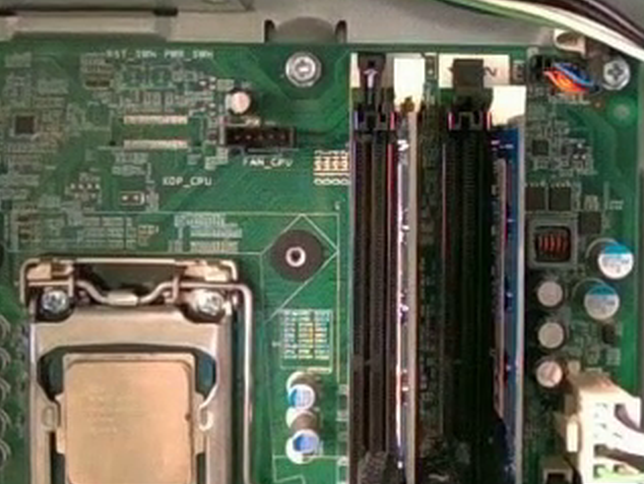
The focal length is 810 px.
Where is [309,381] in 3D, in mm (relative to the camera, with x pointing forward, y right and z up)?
(193, -3, -32)

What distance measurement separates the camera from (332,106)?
187 millimetres

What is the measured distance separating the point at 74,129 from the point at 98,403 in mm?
64

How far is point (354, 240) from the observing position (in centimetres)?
17.8

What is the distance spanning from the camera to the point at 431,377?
7.28 inches

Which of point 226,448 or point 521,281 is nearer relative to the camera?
point 521,281

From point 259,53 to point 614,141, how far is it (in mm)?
87

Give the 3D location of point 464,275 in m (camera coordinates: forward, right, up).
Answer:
(0.178, 0.031, -0.007)

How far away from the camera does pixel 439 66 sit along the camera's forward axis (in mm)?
174

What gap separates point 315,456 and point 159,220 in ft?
0.219

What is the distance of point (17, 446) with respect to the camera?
19.6cm

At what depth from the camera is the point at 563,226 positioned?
0.605 ft

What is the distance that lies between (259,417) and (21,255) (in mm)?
68

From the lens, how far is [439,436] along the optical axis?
0.609 feet

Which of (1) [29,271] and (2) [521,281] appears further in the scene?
(1) [29,271]

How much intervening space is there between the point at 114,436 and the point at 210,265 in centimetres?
4.4

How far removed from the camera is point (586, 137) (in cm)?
18.6

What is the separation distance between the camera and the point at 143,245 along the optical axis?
19.2 cm

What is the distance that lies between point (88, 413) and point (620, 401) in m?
0.118

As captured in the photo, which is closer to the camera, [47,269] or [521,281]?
[521,281]

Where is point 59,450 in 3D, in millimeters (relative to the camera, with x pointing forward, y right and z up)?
(193, -60, -48)
